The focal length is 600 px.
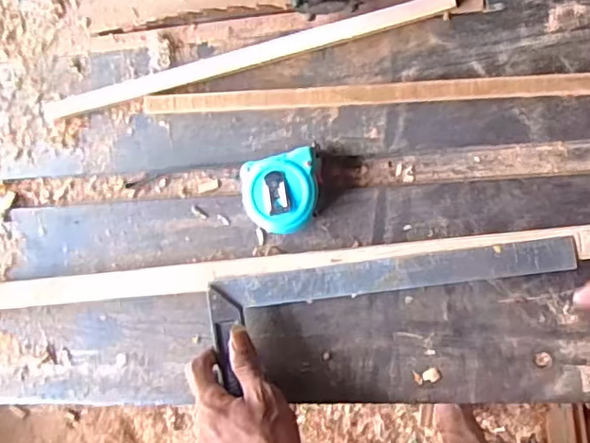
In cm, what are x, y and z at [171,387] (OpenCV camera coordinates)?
(-11.0, 15.2, 58.0)

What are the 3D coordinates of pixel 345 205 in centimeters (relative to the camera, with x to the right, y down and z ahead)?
(4.4, -1.4, 51.8)

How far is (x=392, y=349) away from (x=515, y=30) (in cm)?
28.4

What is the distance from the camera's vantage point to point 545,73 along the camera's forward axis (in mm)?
449

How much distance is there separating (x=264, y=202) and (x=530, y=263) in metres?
0.219

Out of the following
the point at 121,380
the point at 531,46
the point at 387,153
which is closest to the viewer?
the point at 531,46

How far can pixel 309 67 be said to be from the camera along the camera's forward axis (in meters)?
0.508

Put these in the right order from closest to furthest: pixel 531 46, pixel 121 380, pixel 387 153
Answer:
pixel 531 46
pixel 387 153
pixel 121 380

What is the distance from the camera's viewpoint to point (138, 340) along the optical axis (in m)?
0.587

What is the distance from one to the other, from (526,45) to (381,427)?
0.969 m

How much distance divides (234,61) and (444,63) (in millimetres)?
182

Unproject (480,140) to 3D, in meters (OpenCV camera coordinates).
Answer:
(0.153, -0.067, 0.477)

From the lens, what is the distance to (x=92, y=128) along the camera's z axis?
0.574 meters

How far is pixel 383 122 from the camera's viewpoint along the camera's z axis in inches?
19.39

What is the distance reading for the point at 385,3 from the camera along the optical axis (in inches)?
18.98

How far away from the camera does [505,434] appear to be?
3.866ft

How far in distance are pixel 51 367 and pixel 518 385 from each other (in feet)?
1.419

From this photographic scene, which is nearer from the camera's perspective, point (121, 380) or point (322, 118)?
point (322, 118)

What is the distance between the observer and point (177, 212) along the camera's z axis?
1.831ft

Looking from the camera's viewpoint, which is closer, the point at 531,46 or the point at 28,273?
the point at 531,46

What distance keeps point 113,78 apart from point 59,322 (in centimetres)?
23.3

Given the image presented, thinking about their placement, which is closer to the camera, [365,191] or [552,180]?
[552,180]

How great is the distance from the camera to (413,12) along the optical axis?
1.562ft
